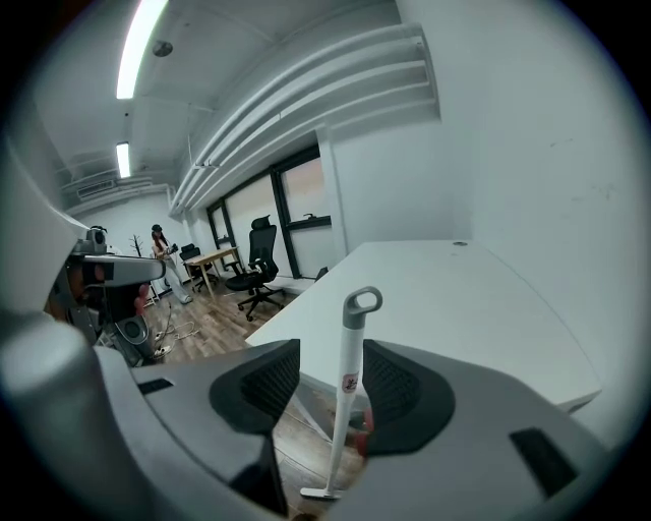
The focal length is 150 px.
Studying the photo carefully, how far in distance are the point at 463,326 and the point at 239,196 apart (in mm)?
3325

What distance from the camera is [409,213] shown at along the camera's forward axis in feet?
3.761

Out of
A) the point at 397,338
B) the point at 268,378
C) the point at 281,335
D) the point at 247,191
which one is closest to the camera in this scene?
the point at 268,378

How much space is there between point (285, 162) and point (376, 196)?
136.7cm

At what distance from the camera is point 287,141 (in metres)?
1.391

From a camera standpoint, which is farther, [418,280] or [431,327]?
[418,280]

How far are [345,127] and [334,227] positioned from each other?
0.951 metres

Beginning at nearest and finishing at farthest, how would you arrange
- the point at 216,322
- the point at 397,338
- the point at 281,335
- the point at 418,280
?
the point at 397,338 → the point at 281,335 → the point at 418,280 → the point at 216,322

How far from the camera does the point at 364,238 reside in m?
1.422

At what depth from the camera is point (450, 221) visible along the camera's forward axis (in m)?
1.003

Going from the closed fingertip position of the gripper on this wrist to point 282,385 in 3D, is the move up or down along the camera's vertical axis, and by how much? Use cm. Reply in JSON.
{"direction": "down", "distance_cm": 1.9}

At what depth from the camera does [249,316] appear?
1654 millimetres

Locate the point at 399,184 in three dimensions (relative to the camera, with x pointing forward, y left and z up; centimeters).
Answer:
(110.6, -58.3, 63.8)

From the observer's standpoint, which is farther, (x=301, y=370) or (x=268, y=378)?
(x=301, y=370)

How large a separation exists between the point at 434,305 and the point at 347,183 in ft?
4.341

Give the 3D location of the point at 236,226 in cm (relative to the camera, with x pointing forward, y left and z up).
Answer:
(289.3, 189.6, 76.7)

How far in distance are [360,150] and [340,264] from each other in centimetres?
113.4

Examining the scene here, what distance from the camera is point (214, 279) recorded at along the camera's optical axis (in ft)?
10.739

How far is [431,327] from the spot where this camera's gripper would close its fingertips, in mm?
227

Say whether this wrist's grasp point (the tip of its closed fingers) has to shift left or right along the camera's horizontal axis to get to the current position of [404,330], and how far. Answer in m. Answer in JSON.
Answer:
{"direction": "right", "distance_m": 0.139}

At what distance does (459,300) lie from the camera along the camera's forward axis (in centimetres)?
26.1

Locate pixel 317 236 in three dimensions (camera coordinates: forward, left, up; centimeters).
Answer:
(200.3, 12.6, 35.0)

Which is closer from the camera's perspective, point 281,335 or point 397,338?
point 397,338

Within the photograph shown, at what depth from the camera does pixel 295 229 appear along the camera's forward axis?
85.05 inches

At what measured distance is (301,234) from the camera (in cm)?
213.6

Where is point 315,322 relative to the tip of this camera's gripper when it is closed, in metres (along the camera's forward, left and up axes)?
(0.198, 0.017, -0.069)

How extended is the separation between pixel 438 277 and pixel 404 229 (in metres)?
0.969
